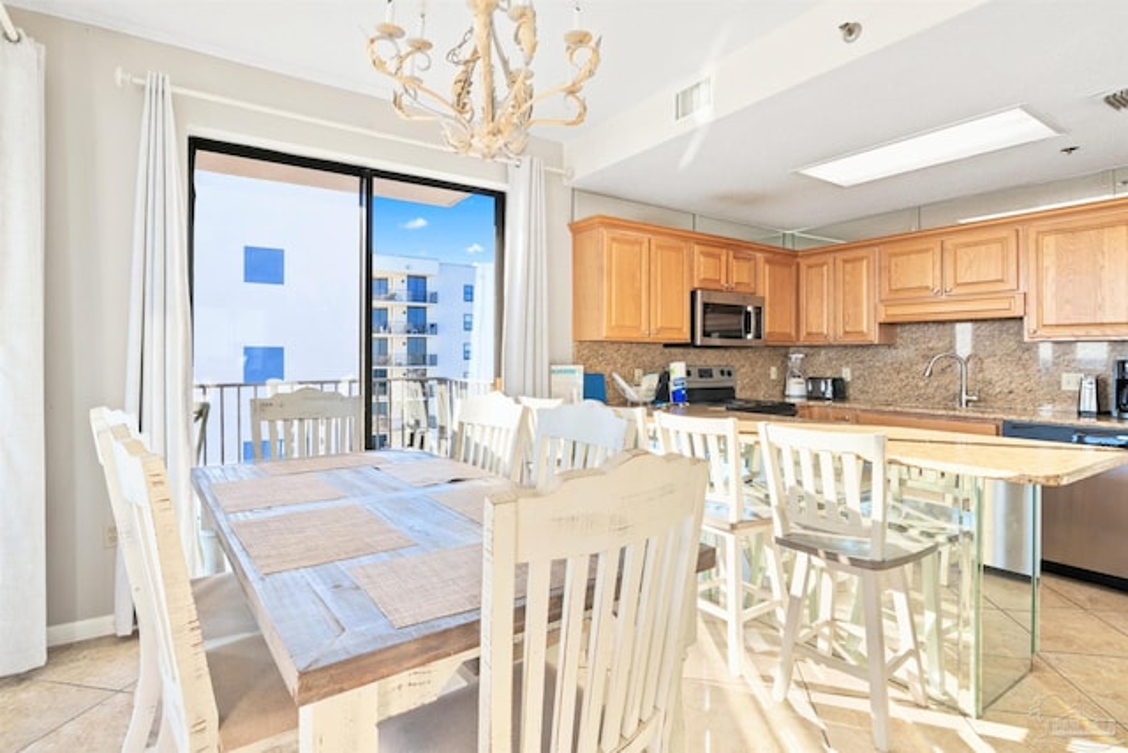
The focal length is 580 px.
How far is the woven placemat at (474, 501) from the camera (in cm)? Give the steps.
Edges: (435, 491), (513, 487)
Real span ≈ 23.2 cm
Apparent span = √((513 - 435)² + (491 - 487)²) = 78 px
Distance = focal length × real span / apparent span = 580 × 23.2 / 78 = 172.5 cm
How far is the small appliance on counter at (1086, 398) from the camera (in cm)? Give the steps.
Edges: (1087, 374), (1087, 417)
Real span ≈ 26.8 cm
Apparent span = 417 - 374 = 43 px
Distance = focal length × real span / apparent span = 580 × 26.8 / 43 = 361.5 cm
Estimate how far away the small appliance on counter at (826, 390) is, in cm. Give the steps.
Edges: (807, 388), (846, 389)
Real span ≈ 33.9 cm
Apparent span = √((846 - 807)² + (389 - 388)²) = 39 px
Distance = focal length × real span / apparent span = 580 × 33.9 / 39 = 504.2 cm
